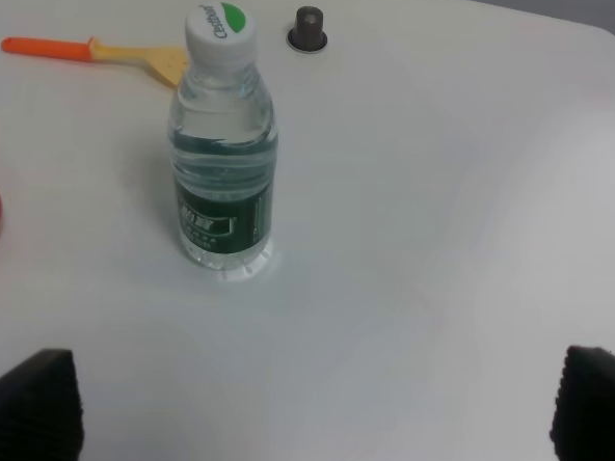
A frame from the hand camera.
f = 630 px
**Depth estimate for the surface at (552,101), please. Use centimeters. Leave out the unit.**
55.7

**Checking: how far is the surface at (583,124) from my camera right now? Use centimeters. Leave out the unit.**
54.5

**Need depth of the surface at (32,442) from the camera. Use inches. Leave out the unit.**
3.8

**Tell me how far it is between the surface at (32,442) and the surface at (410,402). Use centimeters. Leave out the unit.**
31.4

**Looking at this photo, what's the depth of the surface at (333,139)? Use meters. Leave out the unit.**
0.502

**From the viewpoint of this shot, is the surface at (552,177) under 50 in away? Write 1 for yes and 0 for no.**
1

